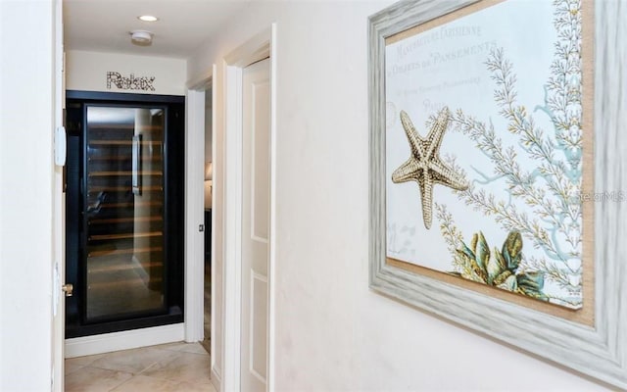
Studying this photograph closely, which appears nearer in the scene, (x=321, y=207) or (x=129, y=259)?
(x=321, y=207)

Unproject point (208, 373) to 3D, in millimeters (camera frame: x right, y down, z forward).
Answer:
(-770, 1300, 3635)

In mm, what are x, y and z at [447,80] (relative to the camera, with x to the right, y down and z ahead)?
(335, -288, 1245)

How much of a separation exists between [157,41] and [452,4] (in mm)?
2908

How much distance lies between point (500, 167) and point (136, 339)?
151 inches

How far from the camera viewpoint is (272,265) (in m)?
2.39

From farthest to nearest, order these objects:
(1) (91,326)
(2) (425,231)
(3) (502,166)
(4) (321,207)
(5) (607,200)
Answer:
(1) (91,326), (4) (321,207), (2) (425,231), (3) (502,166), (5) (607,200)

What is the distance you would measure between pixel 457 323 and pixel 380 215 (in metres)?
0.40

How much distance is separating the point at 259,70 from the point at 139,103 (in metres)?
1.77

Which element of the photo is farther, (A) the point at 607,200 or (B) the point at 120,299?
(B) the point at 120,299

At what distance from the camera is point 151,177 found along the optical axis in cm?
430

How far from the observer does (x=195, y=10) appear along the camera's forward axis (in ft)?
9.46

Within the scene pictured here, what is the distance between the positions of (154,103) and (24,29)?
3.56 meters

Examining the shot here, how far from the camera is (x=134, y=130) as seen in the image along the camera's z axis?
13.9ft

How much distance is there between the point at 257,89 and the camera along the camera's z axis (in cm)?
285

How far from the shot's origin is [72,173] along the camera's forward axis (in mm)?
4051

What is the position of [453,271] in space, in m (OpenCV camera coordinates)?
(0.35, 0.19, 1.24)

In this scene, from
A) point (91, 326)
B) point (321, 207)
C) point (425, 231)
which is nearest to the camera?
point (425, 231)

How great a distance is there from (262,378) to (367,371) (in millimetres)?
1338

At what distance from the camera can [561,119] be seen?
960 mm

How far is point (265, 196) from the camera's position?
272 centimetres

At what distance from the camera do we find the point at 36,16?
2.65ft

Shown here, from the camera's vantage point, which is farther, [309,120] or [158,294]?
[158,294]
